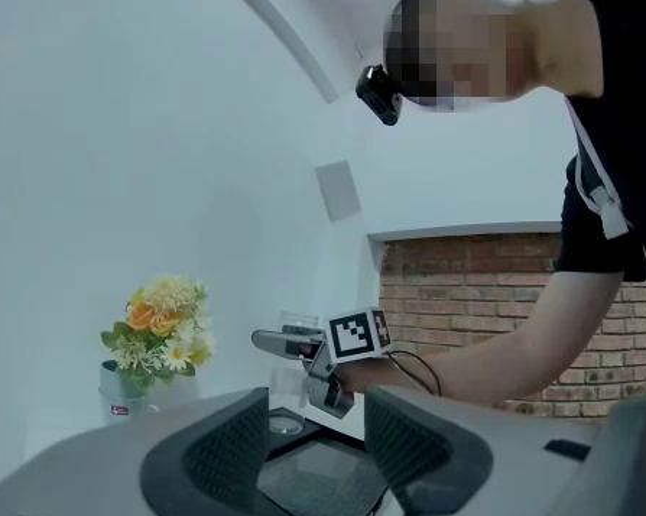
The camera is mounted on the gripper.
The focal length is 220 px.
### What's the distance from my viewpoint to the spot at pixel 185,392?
The depth is 375 millimetres.

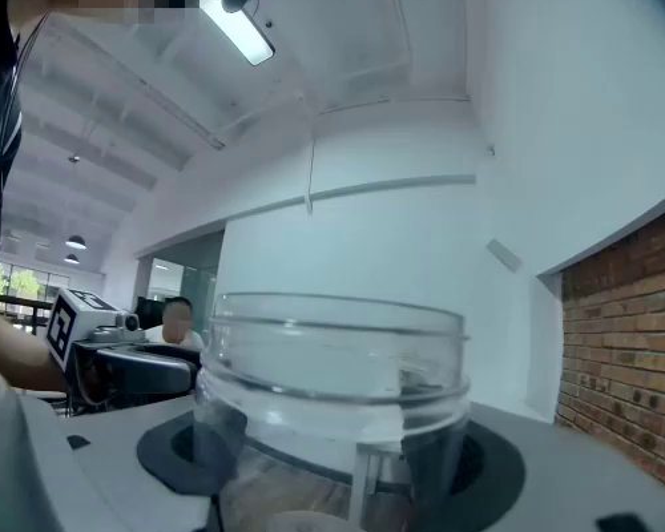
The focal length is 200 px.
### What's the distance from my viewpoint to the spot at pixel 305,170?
The depth is 1661 millimetres.

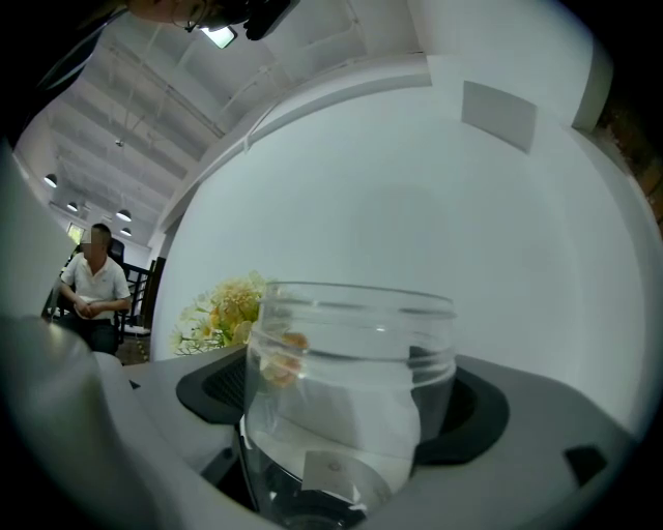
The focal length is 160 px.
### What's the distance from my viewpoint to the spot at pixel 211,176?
The depth is 1194 millimetres.

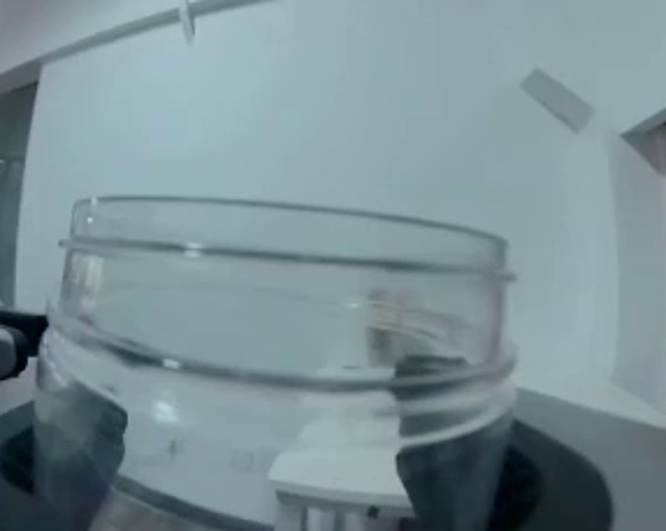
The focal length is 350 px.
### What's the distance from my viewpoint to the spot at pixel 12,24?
The depth is 1281 millimetres.

